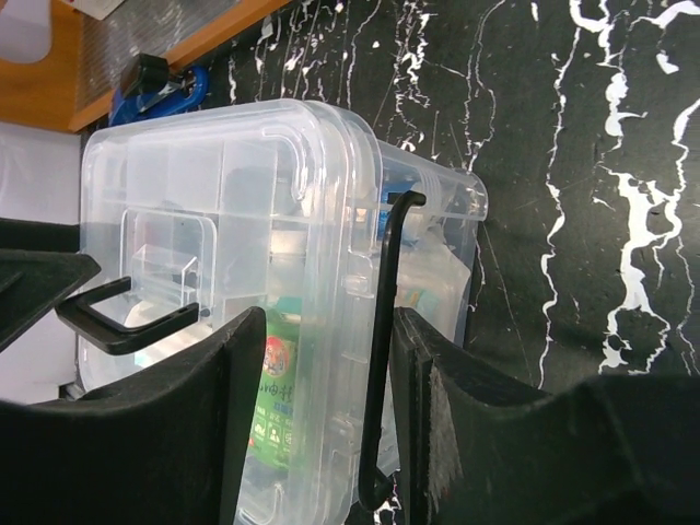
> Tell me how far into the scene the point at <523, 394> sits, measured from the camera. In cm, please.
7.1 centimetres
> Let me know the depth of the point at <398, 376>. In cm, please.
12.3 centimetres
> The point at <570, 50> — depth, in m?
0.208 metres
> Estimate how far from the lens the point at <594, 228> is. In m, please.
0.204 metres
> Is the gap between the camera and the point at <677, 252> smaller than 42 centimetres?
yes
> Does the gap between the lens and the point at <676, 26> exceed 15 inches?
no
